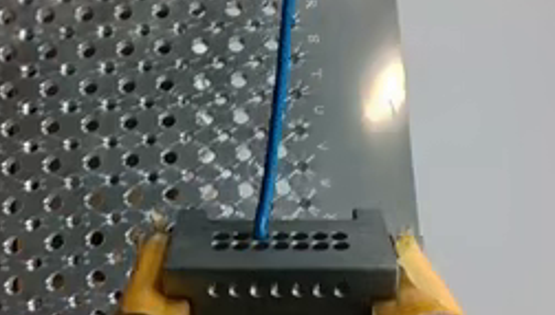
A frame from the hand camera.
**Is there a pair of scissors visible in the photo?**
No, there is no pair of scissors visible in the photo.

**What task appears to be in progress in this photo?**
A blue wire appears to be being inserted into, or handled at, a dark connector block with rows of holes.

**Give the depth of the black connector near column 278, row 265 relative to the camera. Use centimetres. Round it. Leave out the unit.**
11

**Checking: how far is the black connector near column 278, row 265 from the surface at column 472, row 95? Use centimetres. Round it. Leave out the unit.**
32

**Does the surface at column 472, row 95 fall at a range of less than 20 centimetres from the camera? Write 1 for yes and 0 for no.**
0

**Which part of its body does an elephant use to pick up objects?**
An elephant uses its trunk to pick up objects.

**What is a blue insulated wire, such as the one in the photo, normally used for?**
It is normally used to carry electrical current or signals between components.

